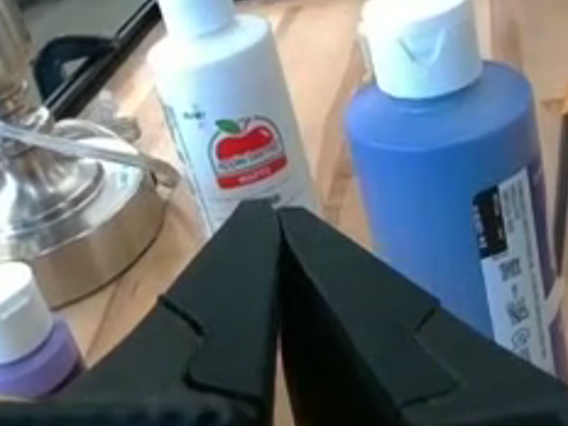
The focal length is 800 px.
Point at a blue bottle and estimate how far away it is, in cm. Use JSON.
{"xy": [437, 123], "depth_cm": 21.1}
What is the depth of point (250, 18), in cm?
30.9
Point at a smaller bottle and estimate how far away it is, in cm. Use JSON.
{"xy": [18, 336], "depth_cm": 30.4}
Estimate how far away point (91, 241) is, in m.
0.388
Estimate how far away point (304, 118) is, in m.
0.531
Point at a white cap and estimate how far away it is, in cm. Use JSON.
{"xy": [417, 18], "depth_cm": 20.8}
